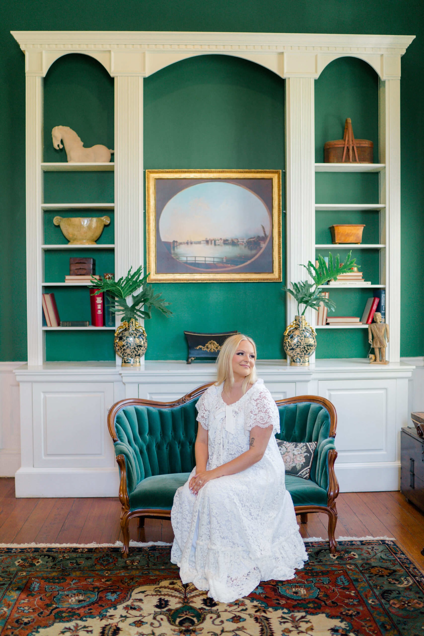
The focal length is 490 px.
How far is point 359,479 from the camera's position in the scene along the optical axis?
3836 millimetres

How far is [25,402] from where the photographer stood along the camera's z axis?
3768 mm

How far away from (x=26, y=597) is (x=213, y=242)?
284 centimetres

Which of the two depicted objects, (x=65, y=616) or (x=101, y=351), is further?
(x=101, y=351)

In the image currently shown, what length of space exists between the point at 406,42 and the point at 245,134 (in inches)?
58.1

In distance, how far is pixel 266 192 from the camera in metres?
4.19

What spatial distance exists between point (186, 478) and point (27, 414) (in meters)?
1.50

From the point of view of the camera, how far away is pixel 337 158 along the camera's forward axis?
4098 millimetres

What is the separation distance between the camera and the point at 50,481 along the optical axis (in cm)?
376

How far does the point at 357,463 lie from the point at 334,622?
1770mm

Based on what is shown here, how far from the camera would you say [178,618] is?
7.30 feet

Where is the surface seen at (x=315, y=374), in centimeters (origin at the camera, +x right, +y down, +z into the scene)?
(81, 44, 379)

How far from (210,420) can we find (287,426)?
2.46ft

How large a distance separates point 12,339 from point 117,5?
2.97 meters

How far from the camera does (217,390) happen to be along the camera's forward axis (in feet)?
9.32

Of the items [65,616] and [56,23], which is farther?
[56,23]

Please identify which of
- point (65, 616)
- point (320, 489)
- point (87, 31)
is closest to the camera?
point (65, 616)

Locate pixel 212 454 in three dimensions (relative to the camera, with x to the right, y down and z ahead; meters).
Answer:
(0.00, 0.76, 2.72)

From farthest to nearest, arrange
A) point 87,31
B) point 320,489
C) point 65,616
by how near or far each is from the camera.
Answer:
point 87,31, point 320,489, point 65,616

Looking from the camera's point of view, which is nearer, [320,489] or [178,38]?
[320,489]

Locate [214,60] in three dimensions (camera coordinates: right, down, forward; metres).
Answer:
(0.03, -2.21, 4.18)

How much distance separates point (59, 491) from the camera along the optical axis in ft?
12.3

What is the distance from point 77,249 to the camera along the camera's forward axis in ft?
13.7
